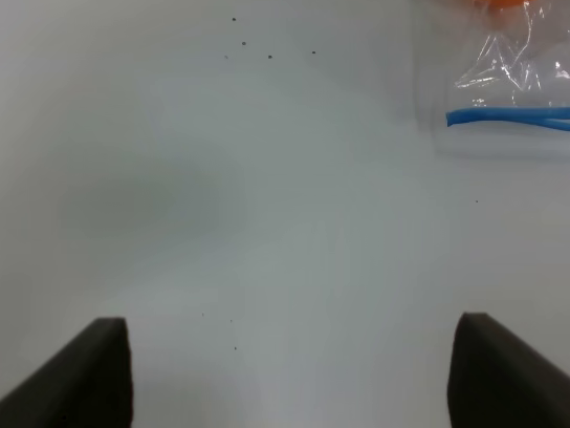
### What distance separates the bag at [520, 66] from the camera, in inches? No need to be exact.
Roughly 14 inches

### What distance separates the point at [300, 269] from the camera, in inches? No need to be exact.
Roughly 13 inches

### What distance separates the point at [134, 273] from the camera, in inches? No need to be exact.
Roughly 13 inches

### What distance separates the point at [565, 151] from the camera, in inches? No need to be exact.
Roughly 14 inches

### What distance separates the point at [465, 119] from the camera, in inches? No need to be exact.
Roughly 14 inches

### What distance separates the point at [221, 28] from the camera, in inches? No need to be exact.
Roughly 14 inches

